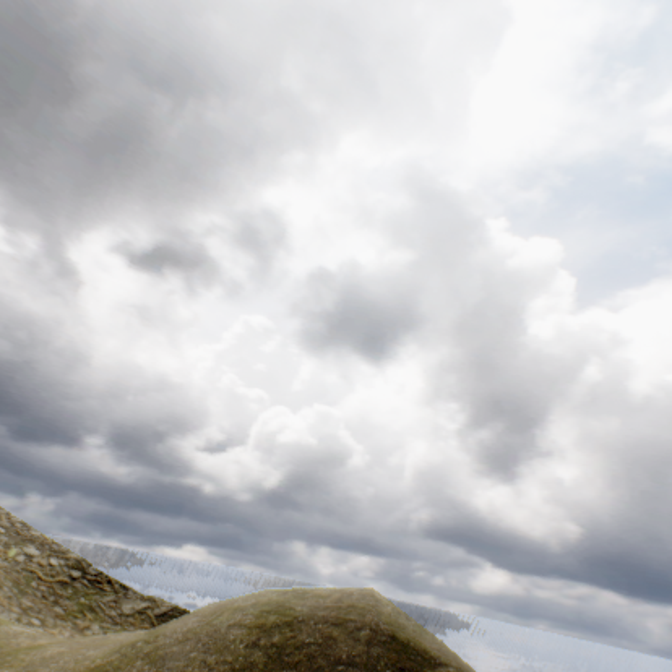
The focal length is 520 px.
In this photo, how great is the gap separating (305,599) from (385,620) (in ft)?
6.68

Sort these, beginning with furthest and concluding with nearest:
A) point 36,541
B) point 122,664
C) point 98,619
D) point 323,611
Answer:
point 36,541 → point 98,619 → point 323,611 → point 122,664

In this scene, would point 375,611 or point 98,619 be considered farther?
point 98,619

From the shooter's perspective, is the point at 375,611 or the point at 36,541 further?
the point at 36,541

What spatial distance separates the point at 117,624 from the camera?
97.2 feet

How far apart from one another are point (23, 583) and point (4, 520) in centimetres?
756

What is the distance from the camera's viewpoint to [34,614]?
26114 millimetres

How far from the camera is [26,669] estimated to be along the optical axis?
9754 mm

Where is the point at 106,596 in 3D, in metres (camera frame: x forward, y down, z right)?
(31.44, 17.27, -15.20)

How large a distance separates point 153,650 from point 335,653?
3882 millimetres

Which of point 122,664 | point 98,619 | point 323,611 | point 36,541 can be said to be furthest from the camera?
point 36,541

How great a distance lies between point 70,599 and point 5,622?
60.3 feet

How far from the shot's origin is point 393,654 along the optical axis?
10.6m

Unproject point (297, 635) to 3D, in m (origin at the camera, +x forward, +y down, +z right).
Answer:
(10.76, 6.50, -0.88)

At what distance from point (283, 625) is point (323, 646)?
1109mm

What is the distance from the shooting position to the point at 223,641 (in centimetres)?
1046

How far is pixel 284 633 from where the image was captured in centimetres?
1080

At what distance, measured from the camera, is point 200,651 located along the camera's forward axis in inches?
399

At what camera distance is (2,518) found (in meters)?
34.0

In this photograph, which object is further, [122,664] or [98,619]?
[98,619]

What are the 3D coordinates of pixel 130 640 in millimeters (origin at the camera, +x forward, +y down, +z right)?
(11371, 7283, -4916)

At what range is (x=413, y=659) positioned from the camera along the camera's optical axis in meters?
10.7

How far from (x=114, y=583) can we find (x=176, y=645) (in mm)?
27831
